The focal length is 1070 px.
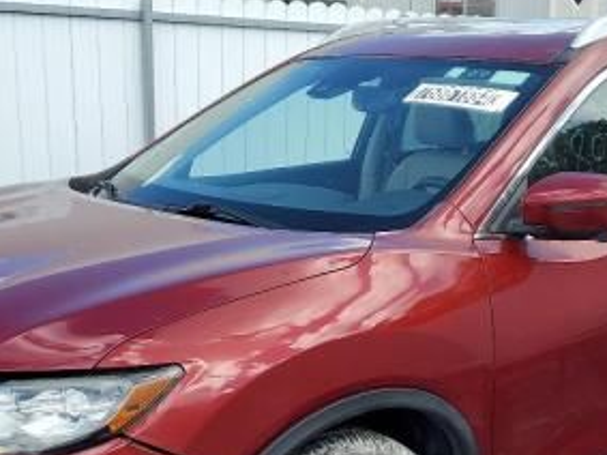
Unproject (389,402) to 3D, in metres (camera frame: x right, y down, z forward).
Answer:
(0.21, 0.42, 2.56)

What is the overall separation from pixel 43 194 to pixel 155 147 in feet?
1.86

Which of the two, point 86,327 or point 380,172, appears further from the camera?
point 380,172

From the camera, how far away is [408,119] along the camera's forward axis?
3378 millimetres

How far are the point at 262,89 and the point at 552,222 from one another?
5.08 ft

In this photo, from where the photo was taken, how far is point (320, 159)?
11.3 feet

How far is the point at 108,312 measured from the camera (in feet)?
7.51

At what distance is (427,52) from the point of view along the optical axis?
355cm

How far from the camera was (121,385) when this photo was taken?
2185mm

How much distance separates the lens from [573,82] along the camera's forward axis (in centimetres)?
317

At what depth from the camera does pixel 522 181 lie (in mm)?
2963

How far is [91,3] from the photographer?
25.7 ft

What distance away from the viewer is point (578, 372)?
119 inches

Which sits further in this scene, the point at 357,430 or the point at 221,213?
the point at 221,213

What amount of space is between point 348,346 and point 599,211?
0.78 metres

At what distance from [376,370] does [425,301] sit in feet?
0.78

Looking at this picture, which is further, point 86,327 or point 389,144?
point 389,144

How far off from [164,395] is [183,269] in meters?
0.38

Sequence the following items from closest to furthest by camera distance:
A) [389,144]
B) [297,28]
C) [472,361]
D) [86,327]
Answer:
[86,327], [472,361], [389,144], [297,28]

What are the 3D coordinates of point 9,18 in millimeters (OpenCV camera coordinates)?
(-1996, -1408, 7532)

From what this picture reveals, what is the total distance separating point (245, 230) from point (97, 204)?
0.67 meters

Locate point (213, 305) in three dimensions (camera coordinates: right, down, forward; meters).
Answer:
(-0.20, 0.17, 2.35)

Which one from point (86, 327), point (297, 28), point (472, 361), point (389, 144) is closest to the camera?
point (86, 327)
